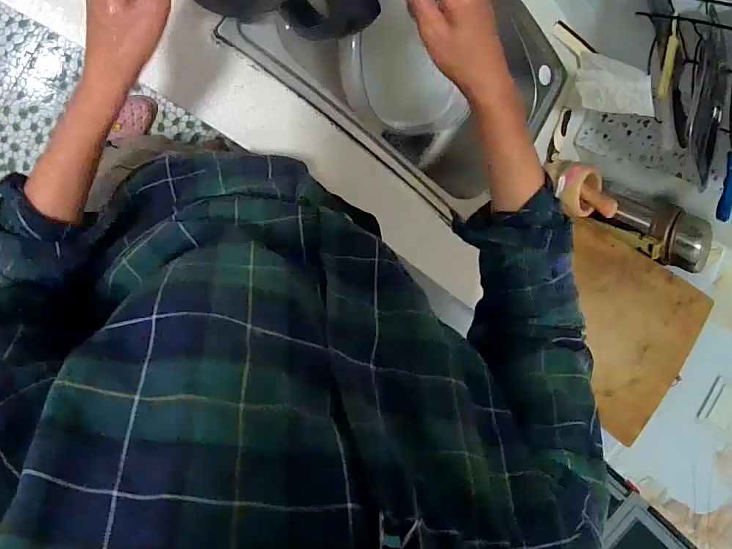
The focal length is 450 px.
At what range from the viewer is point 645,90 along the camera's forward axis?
0.55 metres

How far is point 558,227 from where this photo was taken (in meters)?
0.35

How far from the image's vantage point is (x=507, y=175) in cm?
34.0

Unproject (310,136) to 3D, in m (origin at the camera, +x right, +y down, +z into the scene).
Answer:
(-0.072, -0.185, 0.588)

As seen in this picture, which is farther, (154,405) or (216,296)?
(216,296)

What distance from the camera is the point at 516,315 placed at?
15.62 inches

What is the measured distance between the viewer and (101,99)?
24.2cm

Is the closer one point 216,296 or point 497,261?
point 216,296

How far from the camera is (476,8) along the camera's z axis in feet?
0.88

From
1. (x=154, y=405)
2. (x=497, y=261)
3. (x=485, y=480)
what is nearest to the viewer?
(x=154, y=405)

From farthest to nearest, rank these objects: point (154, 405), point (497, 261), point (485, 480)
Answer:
point (497, 261) > point (485, 480) > point (154, 405)

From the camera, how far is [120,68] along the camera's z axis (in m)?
0.23

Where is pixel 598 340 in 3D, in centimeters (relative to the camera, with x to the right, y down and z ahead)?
(41.8, 11.7, 72.3)

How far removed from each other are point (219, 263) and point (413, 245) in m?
0.49

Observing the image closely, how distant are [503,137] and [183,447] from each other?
0.30 meters

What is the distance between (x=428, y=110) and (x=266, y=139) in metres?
0.41

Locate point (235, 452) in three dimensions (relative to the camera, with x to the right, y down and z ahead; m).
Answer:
(-0.055, 0.081, 0.187)

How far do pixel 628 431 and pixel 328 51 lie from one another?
85.3 centimetres

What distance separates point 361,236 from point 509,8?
23.43 inches

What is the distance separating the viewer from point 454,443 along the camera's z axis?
0.794ft

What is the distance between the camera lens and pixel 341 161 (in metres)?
0.63

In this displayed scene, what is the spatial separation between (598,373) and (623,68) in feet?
1.61
